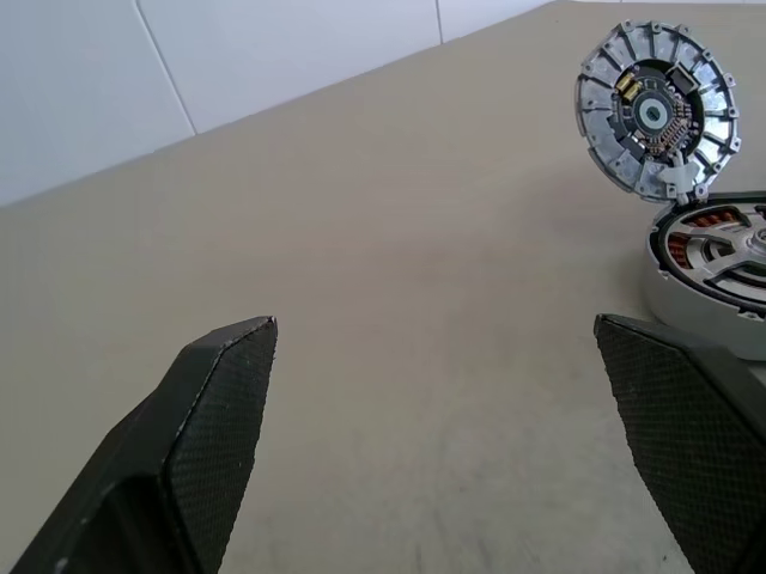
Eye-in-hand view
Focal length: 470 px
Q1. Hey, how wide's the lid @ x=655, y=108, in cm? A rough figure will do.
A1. 9 cm

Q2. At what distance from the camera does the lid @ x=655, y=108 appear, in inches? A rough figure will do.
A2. 9 in

